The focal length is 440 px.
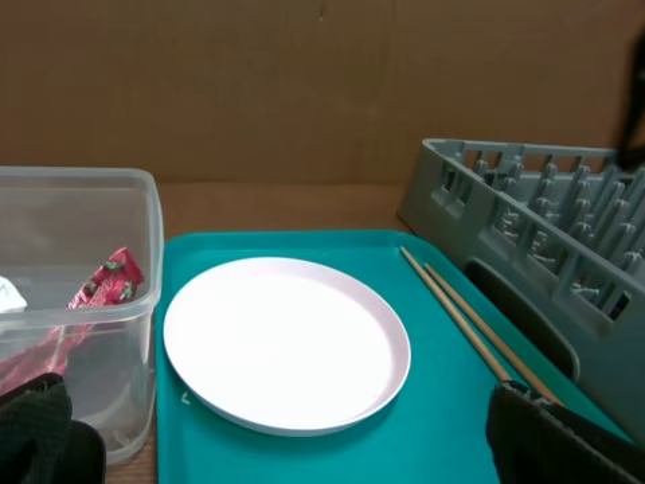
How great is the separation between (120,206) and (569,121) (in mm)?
716

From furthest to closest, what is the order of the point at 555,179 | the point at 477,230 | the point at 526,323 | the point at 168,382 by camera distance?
the point at 555,179 > the point at 477,230 > the point at 526,323 > the point at 168,382

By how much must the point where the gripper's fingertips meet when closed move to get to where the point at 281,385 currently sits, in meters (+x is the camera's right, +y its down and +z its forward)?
(-0.019, 0.066, 0.208)

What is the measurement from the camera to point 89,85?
19.63 inches

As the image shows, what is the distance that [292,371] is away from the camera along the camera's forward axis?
0.315 metres

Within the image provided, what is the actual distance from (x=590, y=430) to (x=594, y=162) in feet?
2.354

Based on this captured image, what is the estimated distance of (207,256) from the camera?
42.9 cm

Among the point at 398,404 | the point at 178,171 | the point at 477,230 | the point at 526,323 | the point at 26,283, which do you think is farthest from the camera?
the point at 178,171

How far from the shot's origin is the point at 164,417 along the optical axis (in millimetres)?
253

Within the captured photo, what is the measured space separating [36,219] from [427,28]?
0.524 m

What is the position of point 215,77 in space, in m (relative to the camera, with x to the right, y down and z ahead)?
(-0.135, -0.207, 0.538)

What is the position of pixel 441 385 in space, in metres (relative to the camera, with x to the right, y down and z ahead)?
(0.089, 0.108, 0.337)

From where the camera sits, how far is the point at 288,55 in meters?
0.552

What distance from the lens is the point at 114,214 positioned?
34.2cm

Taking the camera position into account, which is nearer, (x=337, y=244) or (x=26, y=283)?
(x=26, y=283)

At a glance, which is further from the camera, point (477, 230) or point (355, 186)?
point (355, 186)

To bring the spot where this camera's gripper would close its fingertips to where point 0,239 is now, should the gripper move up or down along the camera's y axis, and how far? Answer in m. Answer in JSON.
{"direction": "up", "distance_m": 0.036}

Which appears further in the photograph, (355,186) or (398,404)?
(355,186)

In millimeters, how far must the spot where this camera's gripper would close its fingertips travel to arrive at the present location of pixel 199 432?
199

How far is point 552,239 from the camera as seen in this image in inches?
15.13

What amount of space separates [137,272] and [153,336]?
53 millimetres

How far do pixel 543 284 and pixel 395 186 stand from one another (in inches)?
13.32

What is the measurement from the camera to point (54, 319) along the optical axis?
0.186 m

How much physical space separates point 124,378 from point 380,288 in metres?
0.269

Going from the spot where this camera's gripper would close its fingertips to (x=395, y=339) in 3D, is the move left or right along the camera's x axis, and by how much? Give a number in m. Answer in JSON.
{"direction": "right", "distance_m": 0.066}

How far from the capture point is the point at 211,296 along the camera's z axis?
358mm

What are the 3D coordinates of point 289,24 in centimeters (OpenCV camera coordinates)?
(-4.1, -26.7, 53.4)
